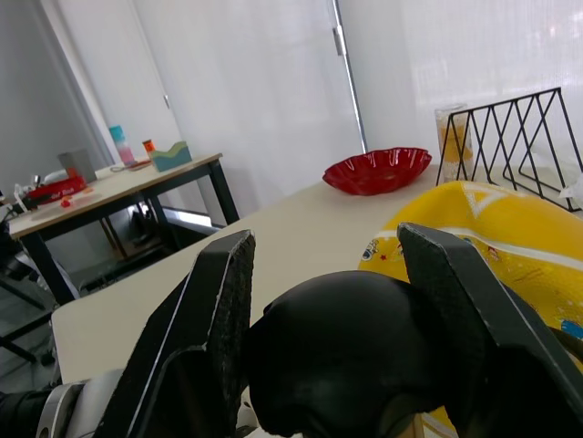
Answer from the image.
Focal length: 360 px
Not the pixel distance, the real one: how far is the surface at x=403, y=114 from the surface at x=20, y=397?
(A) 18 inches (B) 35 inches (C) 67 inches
(B) 35 inches

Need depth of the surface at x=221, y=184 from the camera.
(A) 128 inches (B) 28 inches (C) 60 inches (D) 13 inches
(C) 60 inches

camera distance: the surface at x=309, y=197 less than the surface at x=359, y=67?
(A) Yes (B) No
(A) Yes

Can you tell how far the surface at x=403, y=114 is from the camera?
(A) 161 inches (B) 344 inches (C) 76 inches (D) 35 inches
(D) 35 inches

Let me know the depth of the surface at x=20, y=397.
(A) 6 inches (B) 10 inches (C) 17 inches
(B) 10 inches

